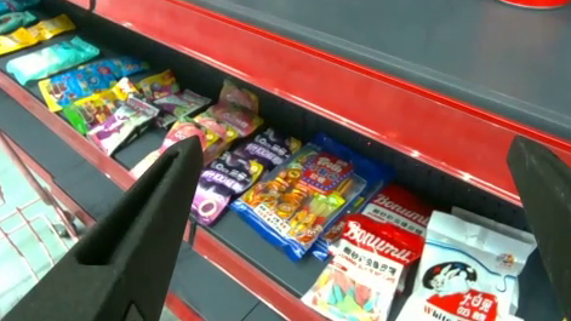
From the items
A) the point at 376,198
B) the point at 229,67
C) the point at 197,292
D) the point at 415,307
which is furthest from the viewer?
the point at 197,292

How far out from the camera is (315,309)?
0.569 m

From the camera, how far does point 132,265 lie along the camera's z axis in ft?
0.280

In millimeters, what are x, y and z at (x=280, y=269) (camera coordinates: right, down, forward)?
(-6, 170, 626)

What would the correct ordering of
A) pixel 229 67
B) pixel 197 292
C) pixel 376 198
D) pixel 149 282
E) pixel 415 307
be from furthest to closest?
pixel 197 292, pixel 376 198, pixel 415 307, pixel 229 67, pixel 149 282

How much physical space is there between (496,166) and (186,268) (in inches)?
39.98

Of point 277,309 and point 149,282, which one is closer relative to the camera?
point 149,282

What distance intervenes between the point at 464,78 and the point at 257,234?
0.498m

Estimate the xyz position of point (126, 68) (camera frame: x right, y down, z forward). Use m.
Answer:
(-0.409, -0.239, 1.094)

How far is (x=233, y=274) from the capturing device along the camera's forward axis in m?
0.666

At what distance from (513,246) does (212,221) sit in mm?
473

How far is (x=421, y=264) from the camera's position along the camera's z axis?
0.551 meters

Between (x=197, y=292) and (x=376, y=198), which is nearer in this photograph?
(x=376, y=198)

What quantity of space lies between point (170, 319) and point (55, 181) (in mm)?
596

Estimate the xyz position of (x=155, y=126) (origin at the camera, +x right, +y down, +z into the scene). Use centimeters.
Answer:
(-28.1, -7.3, 91.5)

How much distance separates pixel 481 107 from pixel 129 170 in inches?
29.00

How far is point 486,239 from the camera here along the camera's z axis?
55.9cm

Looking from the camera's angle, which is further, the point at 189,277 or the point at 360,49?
the point at 189,277

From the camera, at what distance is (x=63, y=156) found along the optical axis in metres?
1.418

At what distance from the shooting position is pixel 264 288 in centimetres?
62.4

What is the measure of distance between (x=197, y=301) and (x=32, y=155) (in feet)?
2.723

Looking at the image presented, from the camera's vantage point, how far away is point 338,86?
26.4cm

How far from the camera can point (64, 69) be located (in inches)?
44.25
